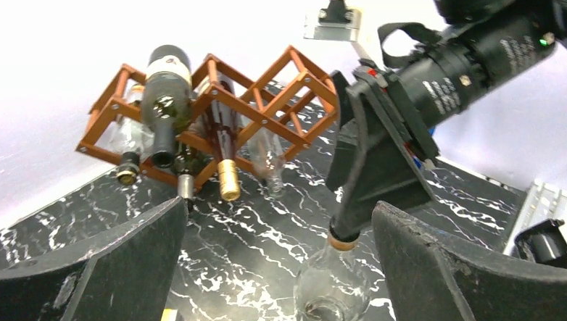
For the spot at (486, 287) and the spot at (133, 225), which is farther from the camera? The spot at (133, 225).
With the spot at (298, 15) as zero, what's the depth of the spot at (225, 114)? -26.3 centimetres.
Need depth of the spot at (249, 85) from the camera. 63.6 centimetres.
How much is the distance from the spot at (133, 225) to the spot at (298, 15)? 84.6 centimetres.
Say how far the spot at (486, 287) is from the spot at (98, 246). 9.8 centimetres.
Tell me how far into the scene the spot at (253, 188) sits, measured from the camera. 65.1 centimetres.
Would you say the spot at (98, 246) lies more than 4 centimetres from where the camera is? Yes.
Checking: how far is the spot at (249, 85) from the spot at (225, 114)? 9.6 centimetres.
